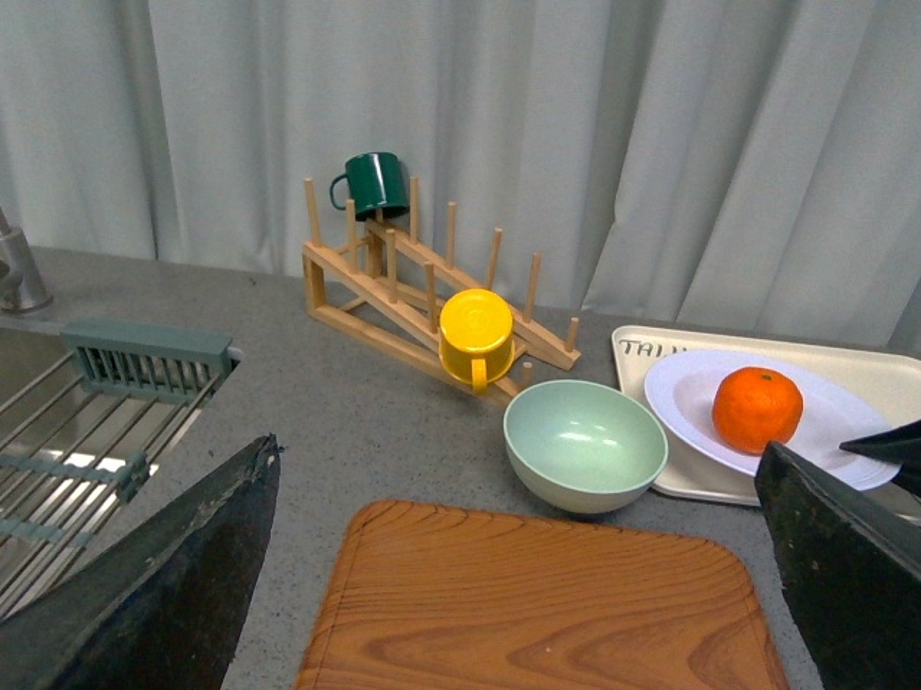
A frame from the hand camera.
(1) If the gripper moves 130 mm in the direction it points, is it still short of the wooden board at x=449, y=597, or not? Return a boolean.
Solution: true
(2) Compared with the jaws, is the wooden board at x=449, y=597 on the left or the right?
Solution: left
(3) Please tell me if, in the camera image, the end effector must shift up or down to be aimed at the wooden board at x=449, y=597.
Solution: down
